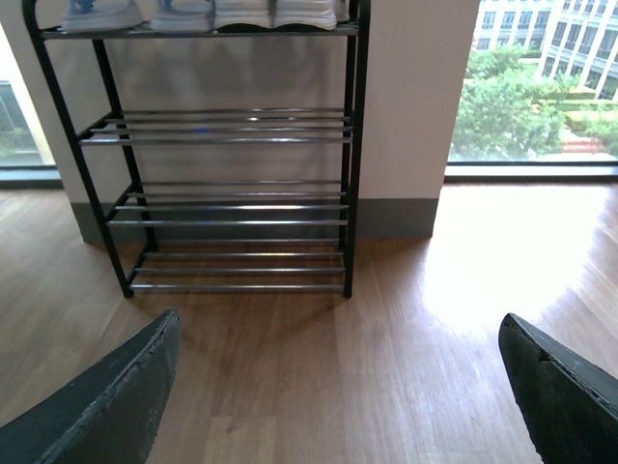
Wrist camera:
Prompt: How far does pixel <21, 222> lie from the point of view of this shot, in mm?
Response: 1133 mm.

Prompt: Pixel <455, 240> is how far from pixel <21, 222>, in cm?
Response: 125 cm.

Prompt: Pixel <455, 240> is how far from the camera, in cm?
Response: 103 cm.

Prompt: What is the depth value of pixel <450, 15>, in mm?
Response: 751 mm.

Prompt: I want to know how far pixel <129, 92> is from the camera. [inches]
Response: 32 in.

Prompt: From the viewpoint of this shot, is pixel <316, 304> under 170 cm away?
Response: Yes.

